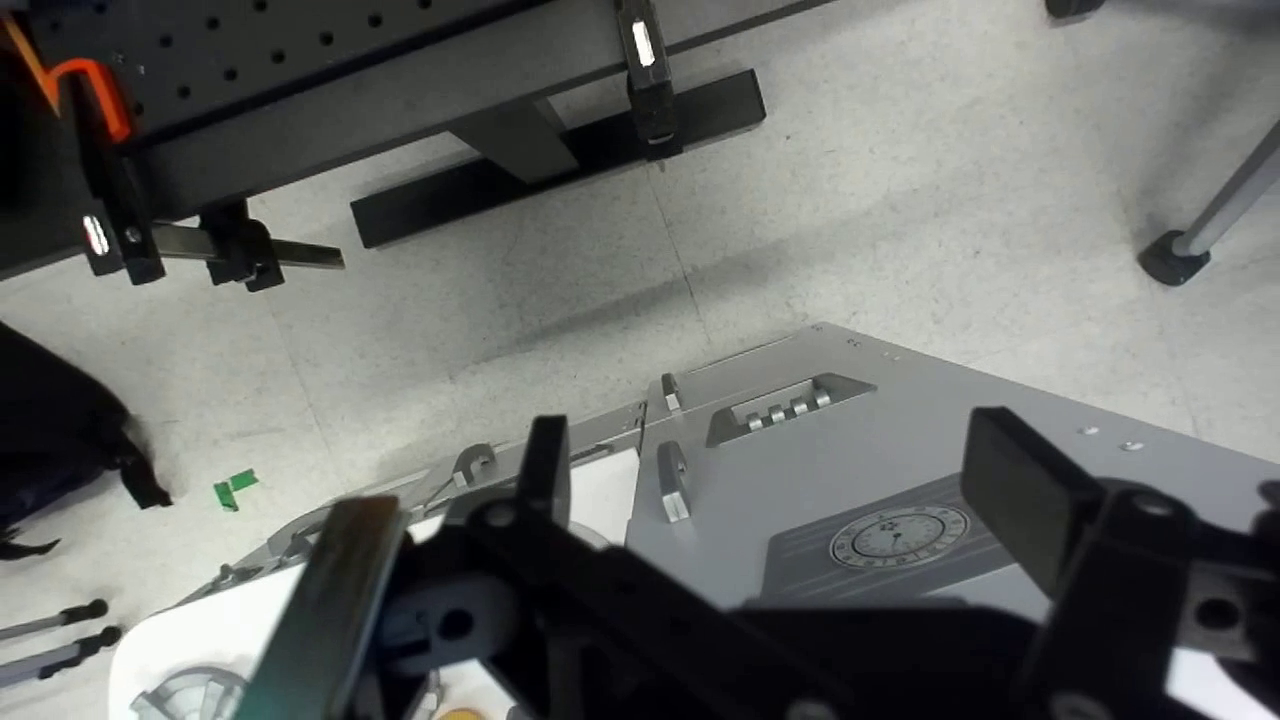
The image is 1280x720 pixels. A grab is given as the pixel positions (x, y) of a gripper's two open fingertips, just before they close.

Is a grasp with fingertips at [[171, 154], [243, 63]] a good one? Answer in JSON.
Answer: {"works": false, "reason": "slips"}

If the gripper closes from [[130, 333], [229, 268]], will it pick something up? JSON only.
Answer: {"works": false, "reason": "misses"}

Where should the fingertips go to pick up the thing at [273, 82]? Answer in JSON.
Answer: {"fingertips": [[141, 71], [223, 154]]}

